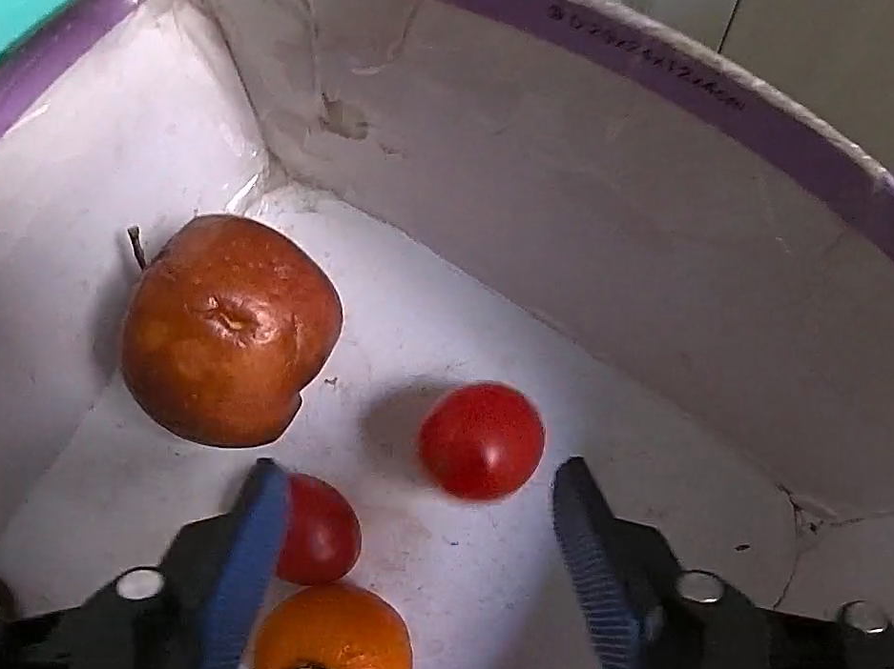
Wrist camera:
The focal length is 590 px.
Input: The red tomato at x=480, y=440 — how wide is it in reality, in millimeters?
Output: 35
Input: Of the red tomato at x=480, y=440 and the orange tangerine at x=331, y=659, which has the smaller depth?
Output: orange tangerine
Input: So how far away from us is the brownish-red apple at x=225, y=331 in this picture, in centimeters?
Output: 13.9
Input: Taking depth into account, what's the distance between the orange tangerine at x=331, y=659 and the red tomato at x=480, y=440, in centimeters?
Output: 6.9
